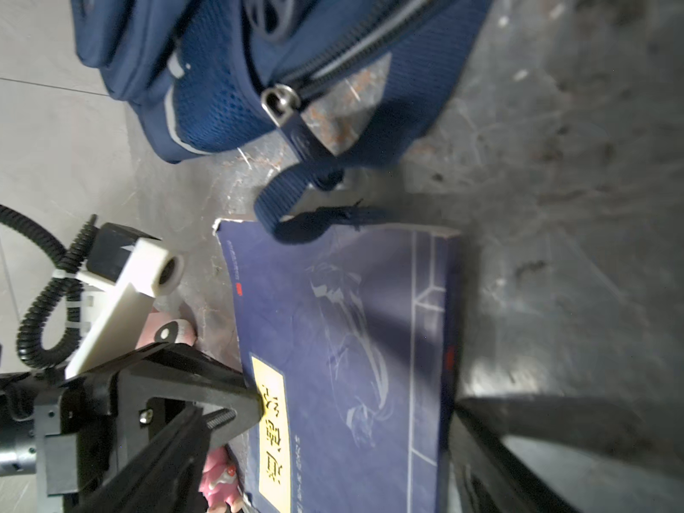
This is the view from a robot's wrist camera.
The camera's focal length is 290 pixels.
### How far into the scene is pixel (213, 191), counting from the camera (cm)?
Approximately 22.8 cm.

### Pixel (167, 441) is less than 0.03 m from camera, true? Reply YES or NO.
NO.

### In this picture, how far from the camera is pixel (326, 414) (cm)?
It's about 12.9 cm away.

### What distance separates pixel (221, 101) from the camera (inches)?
Its depth is about 4.2 in.

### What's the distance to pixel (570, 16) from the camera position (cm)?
6.2 cm from the camera.

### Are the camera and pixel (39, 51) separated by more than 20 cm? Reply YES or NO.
YES.

